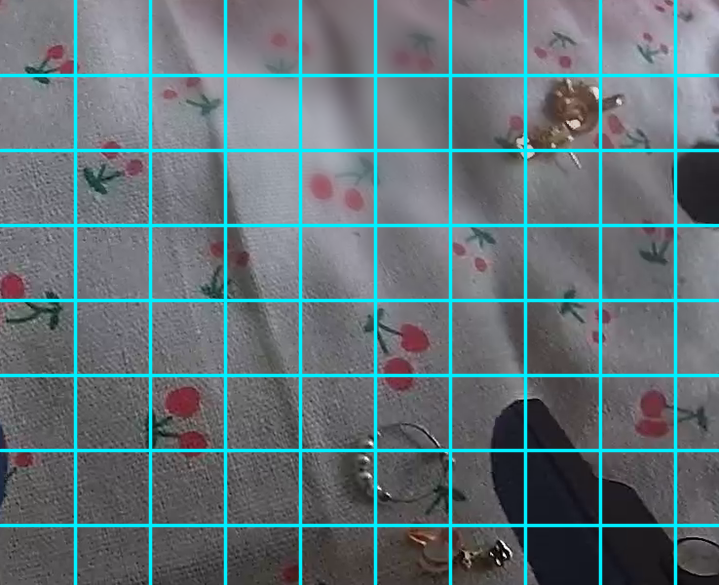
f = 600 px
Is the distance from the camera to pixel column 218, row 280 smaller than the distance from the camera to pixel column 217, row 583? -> No.
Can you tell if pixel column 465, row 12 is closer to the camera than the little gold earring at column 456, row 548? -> No.
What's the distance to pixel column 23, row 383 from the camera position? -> 12.7 cm.
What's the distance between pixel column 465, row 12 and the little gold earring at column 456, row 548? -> 13.6 cm.
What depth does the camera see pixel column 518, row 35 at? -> 18.6 cm.
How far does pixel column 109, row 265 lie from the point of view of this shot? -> 13.9 cm.
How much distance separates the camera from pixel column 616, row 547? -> 8.4 cm.
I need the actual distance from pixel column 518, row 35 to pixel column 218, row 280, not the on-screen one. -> 10.8 cm.
